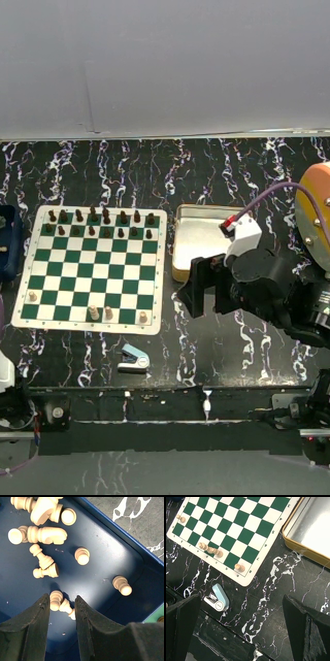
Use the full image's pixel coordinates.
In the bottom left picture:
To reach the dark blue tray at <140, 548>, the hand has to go right.
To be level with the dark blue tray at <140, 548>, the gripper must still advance 0.3 inches.
